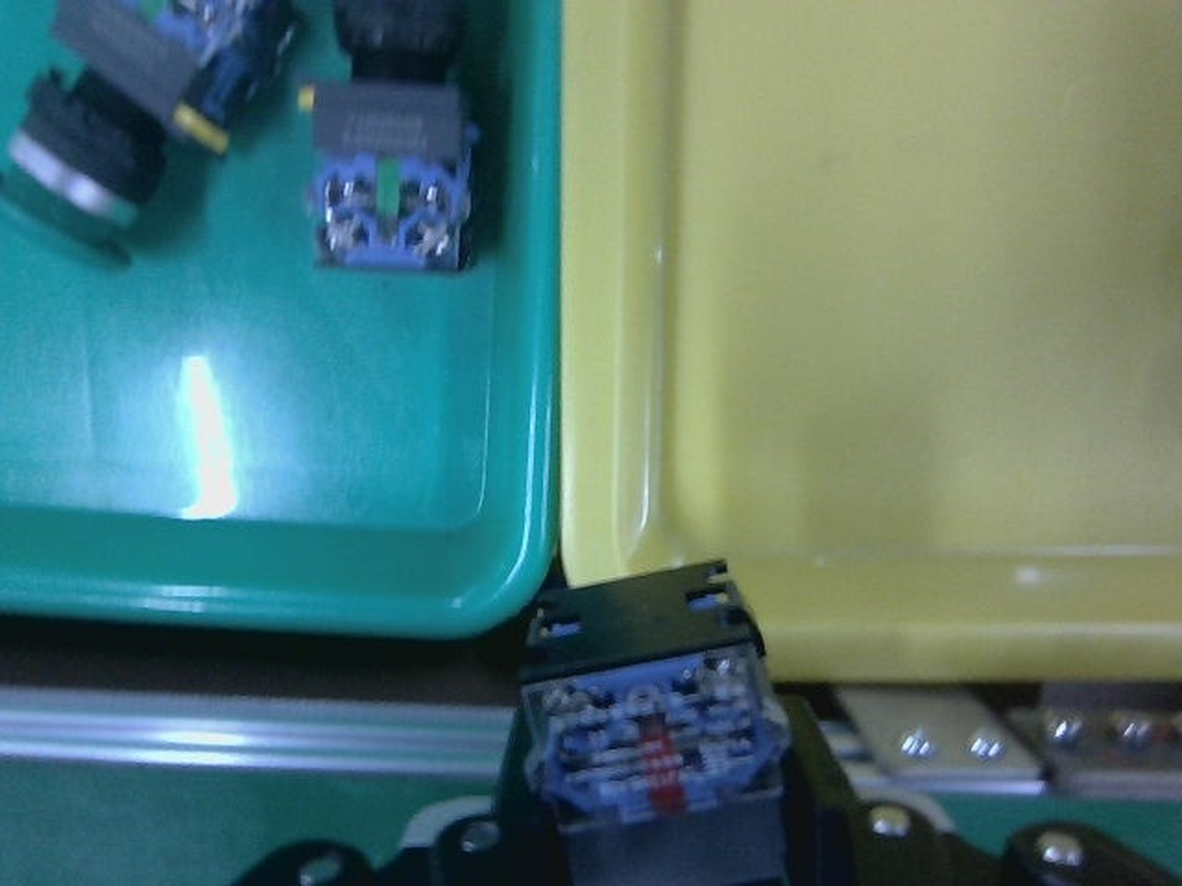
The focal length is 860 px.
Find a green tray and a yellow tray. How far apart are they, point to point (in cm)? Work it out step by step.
Green tray: pixel (252, 438), depth: about 22.9 cm
Yellow tray: pixel (872, 235), depth: about 21.9 cm
Offset across the image: about 17.0 cm
Depth offset = 22.9 - 21.9 = 1.0 cm
Straight-line distance = sqrt(offset across the image^2 + depth offset^2) = sqrt(17.0^2 + 1.0^2) = 17.0 cm
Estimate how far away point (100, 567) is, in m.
0.21
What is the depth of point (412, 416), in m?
0.23
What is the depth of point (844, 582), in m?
0.22
